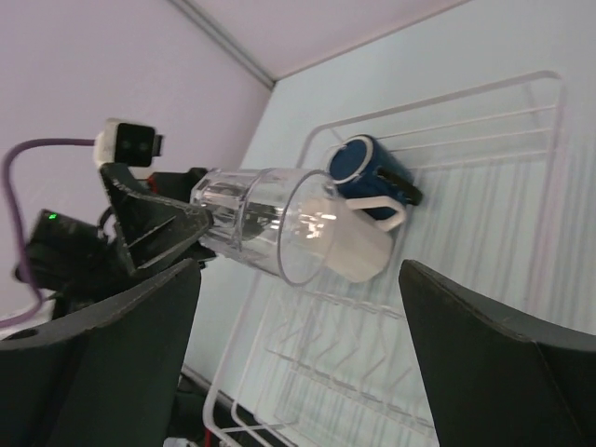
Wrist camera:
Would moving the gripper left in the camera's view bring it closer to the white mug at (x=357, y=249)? no
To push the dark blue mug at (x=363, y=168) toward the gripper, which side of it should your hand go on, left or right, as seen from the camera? right
